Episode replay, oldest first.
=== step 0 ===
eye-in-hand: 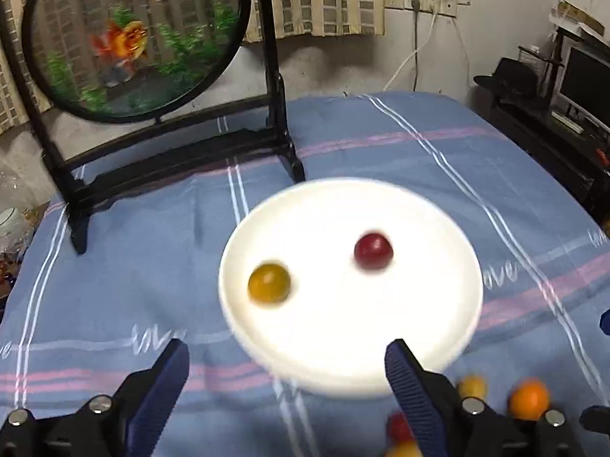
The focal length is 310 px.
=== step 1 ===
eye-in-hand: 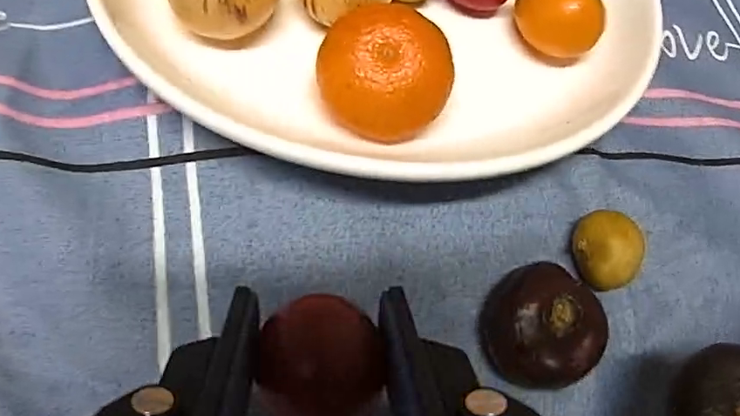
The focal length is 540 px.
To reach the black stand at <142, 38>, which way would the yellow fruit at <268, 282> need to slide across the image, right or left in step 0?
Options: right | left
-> left
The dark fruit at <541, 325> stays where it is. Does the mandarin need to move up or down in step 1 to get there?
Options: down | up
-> down
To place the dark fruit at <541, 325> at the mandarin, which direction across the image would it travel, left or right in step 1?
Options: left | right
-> left
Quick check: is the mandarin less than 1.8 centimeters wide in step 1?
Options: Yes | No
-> No
